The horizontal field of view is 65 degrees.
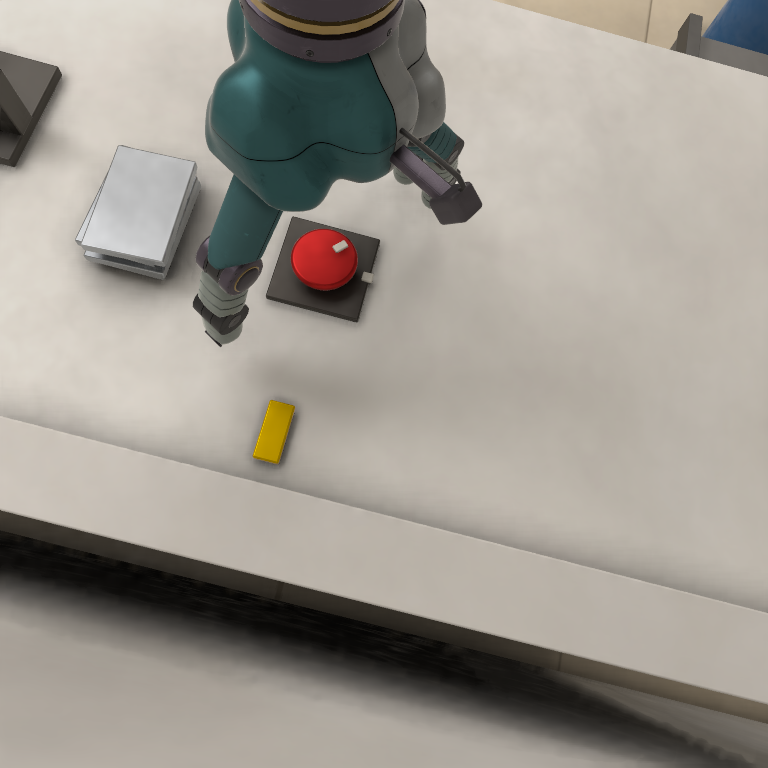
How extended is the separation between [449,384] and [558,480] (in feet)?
0.440

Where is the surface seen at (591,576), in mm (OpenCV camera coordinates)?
(171, 159, 496)

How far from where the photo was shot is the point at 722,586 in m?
0.545

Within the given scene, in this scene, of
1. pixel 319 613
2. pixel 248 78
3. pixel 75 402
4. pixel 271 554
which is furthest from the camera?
pixel 319 613

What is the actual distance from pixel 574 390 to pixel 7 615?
512 mm

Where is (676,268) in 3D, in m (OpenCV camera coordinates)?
(0.309, -0.122, 0.636)

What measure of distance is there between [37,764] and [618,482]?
49.0 centimetres

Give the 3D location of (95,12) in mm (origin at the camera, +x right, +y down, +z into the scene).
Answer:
(-315, -405, 657)

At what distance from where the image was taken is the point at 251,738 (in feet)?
1.004

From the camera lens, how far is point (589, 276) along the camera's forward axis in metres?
0.623

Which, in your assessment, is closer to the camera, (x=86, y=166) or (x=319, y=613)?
(x=86, y=166)

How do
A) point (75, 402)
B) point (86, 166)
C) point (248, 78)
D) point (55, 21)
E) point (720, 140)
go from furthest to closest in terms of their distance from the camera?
point (720, 140), point (55, 21), point (86, 166), point (75, 402), point (248, 78)

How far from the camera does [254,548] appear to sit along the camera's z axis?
477mm

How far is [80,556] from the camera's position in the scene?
3.566ft

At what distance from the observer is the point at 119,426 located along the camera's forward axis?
1.750 feet

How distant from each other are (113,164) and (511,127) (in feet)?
1.362

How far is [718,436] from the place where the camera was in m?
0.586

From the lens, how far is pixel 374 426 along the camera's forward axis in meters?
0.556

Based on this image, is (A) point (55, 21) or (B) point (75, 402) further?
(A) point (55, 21)

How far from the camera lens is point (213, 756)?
0.878 feet

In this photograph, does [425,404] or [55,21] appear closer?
[425,404]

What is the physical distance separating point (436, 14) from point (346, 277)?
1.215ft

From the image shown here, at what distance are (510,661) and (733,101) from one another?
3.309 ft
